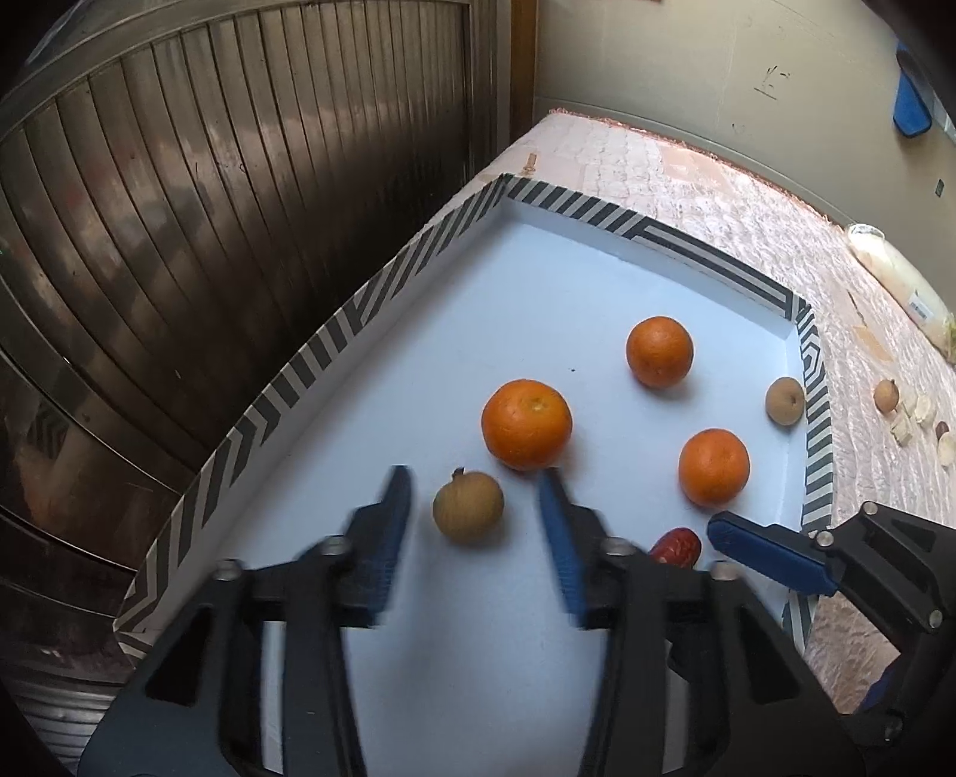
The direct distance between the brown fruit @ (468,507) and the tray @ (658,233) works out to 19.3 centimeters.
A grasp on the brown fruit requires a jaw opening of about 2.6 centimeters.
